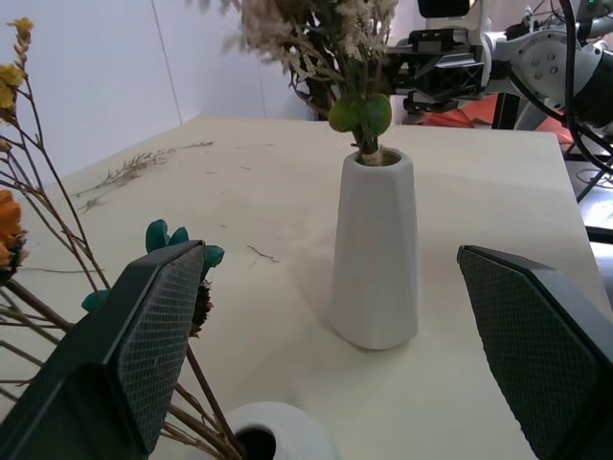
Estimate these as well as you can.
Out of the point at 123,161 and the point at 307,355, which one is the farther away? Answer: The point at 123,161.
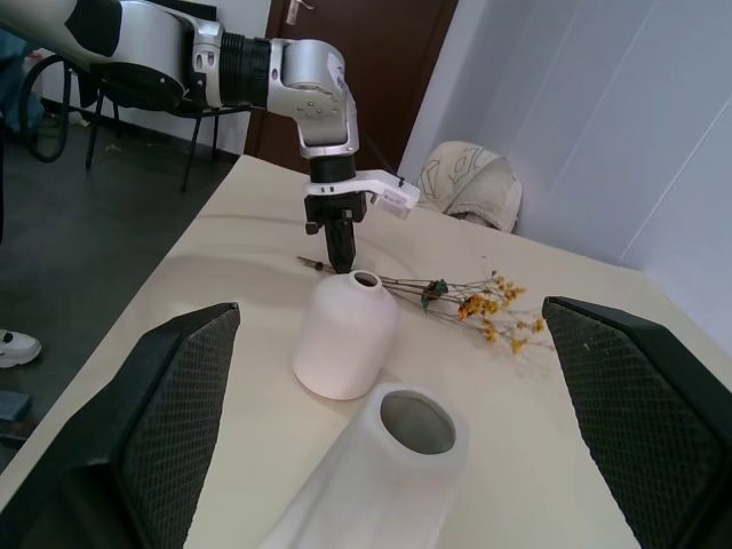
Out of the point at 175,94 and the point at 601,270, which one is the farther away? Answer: The point at 601,270.
